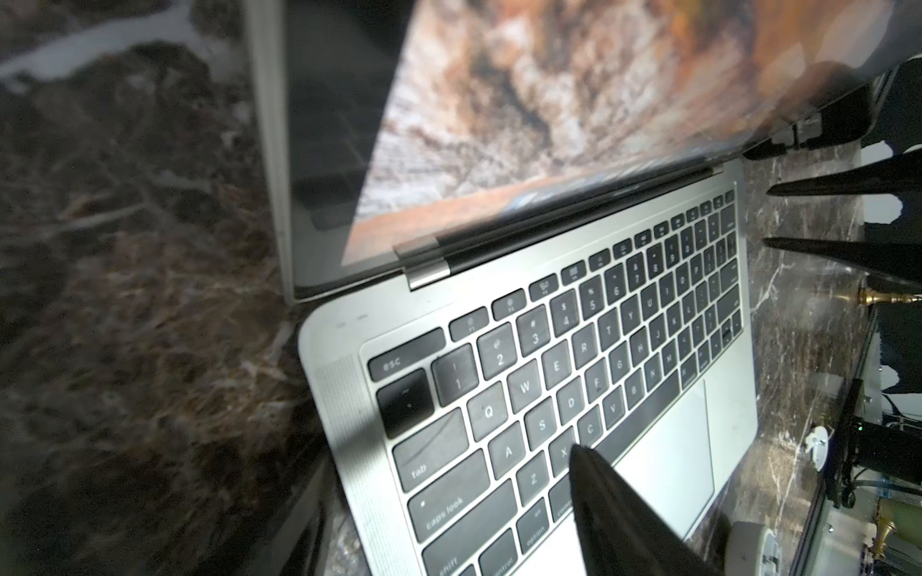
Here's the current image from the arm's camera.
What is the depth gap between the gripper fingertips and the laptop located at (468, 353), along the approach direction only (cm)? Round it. Approximately 3 centimetres.
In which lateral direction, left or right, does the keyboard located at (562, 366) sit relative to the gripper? Right.
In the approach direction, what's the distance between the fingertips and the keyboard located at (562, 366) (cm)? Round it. Approximately 5 centimetres.
